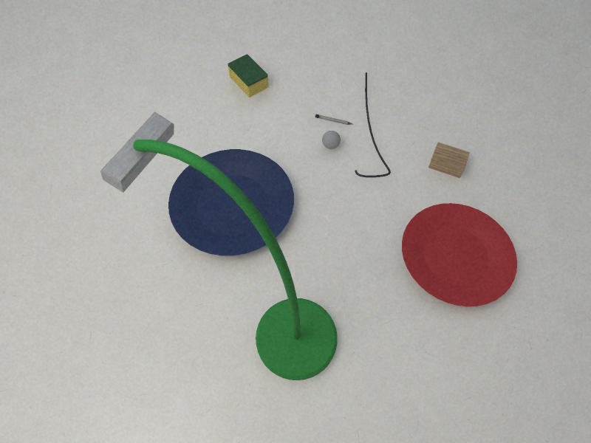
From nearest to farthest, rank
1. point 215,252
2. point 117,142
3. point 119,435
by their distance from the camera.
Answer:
1. point 119,435
2. point 215,252
3. point 117,142

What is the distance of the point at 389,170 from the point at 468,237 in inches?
8.31

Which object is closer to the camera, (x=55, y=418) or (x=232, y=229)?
(x=55, y=418)

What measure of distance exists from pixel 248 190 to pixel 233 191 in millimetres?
502

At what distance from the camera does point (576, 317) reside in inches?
32.51

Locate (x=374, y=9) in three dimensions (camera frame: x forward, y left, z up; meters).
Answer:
(1.237, -0.213, 0.568)

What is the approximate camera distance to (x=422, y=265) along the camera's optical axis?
865 mm

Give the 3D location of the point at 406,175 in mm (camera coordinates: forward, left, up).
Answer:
(974, -235, 98)

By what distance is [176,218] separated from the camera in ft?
2.938

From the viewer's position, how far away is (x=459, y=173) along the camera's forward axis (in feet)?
3.151

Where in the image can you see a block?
(449, 159)

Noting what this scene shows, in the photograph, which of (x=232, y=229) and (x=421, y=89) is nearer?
(x=232, y=229)

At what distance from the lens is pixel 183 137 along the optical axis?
102.0 centimetres

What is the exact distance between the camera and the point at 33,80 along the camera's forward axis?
43.33 inches

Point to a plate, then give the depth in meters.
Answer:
(459, 255), 0.880 meters

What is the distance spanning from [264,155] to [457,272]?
1.509 ft

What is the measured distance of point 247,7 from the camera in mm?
1237

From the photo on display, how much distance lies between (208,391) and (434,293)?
427 mm

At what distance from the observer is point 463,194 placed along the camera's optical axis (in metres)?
0.952
